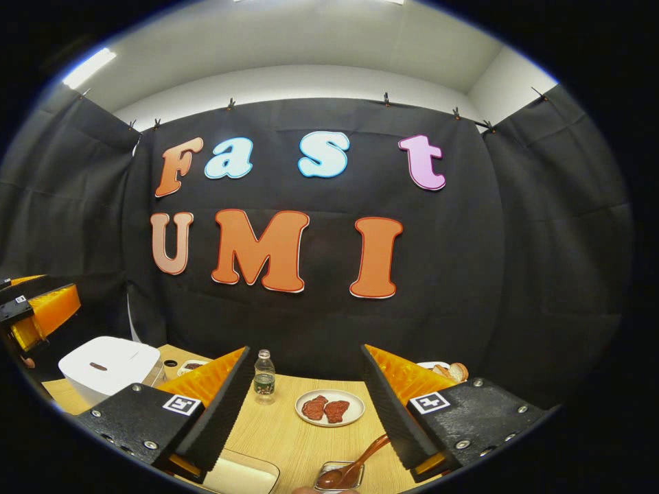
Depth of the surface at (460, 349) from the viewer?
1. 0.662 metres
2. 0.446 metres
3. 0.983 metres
1
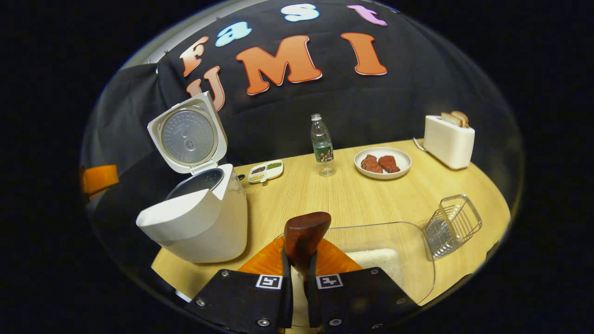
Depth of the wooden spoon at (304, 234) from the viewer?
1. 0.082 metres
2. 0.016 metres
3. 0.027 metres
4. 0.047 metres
1
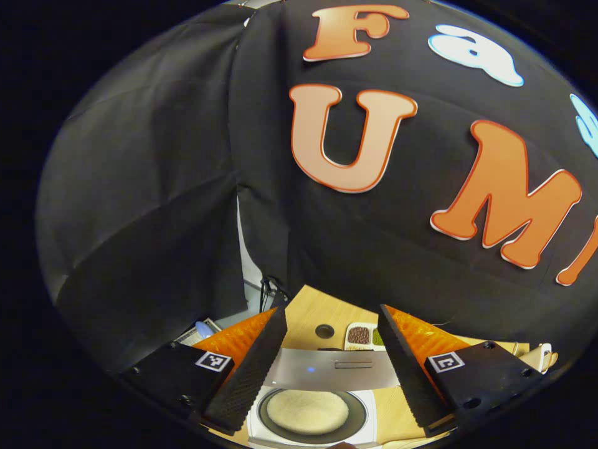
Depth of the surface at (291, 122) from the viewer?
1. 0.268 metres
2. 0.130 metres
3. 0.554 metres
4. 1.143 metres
3
